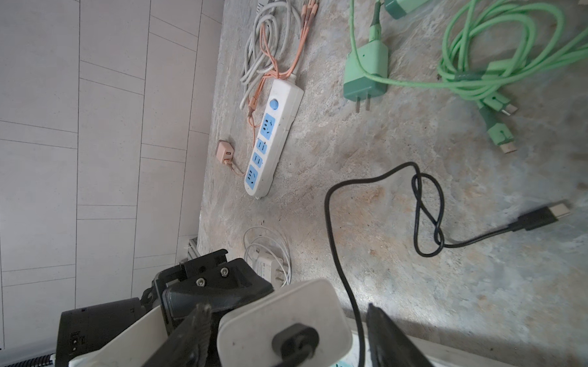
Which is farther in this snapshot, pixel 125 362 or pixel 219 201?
pixel 219 201

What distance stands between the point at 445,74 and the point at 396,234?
0.14 metres

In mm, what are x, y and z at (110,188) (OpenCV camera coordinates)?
(-513, 14, 596)

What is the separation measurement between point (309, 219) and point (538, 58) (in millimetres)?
253

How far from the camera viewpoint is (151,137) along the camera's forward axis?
2.073 feet

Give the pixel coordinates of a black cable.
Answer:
(328, 221)

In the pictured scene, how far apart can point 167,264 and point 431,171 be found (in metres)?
0.82

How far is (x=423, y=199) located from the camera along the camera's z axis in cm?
21.3

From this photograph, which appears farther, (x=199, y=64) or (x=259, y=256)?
(x=199, y=64)

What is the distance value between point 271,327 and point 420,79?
0.24 metres

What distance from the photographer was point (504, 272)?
6.60 inches

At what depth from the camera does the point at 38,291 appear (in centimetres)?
54.1

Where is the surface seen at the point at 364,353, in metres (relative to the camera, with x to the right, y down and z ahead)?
(0.068, 0.153, 0.207)

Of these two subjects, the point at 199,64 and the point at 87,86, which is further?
the point at 199,64

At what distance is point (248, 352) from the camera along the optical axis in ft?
0.27

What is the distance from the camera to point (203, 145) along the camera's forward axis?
2.375ft

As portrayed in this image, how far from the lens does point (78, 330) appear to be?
0.17 m

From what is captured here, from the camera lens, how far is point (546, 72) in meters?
0.16
